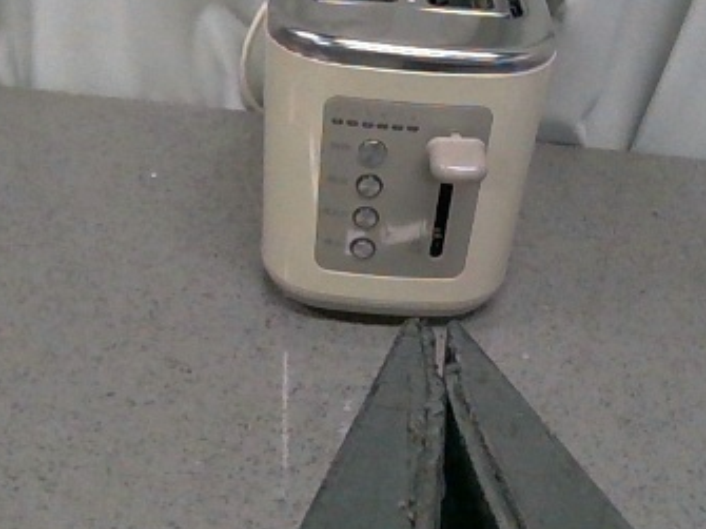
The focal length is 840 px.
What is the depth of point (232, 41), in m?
0.710
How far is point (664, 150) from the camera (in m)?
0.703
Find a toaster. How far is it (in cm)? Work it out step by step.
Pixel: (359, 30)
Endpoints: (264, 102), (537, 120)
Apparent size = √((537 − 264)² + (120 − 102)²) = 274 px
True size ≈ 14.1 cm
Distance = focal length × true size ÷ apparent size = 840 × 14.1 ÷ 274 = 43.2 cm
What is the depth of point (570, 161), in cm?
68.8
